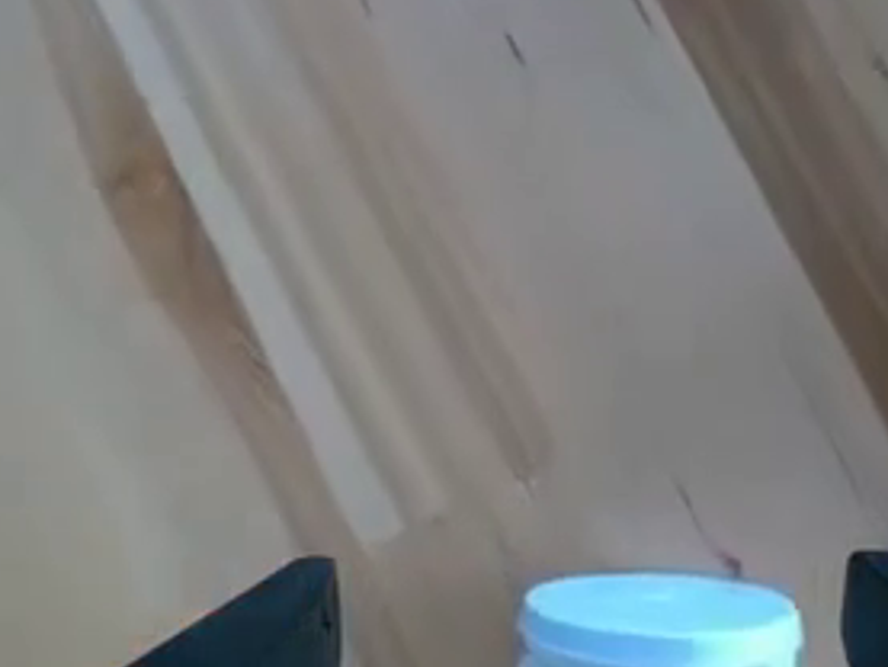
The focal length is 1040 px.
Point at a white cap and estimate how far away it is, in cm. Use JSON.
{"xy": [668, 623], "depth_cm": 13.4}
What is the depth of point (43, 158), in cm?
19.4
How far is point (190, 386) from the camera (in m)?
0.19
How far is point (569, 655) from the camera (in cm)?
13.4
